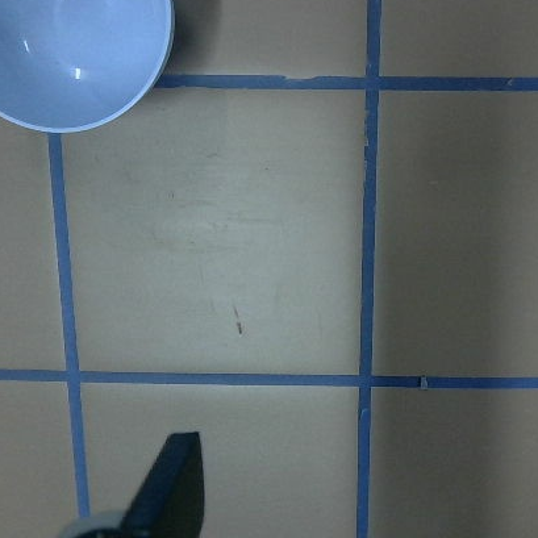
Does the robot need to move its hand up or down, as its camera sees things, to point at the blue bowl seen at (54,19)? up
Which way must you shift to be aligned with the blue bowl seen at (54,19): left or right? left
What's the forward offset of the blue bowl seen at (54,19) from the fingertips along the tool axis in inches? ~11.3 inches
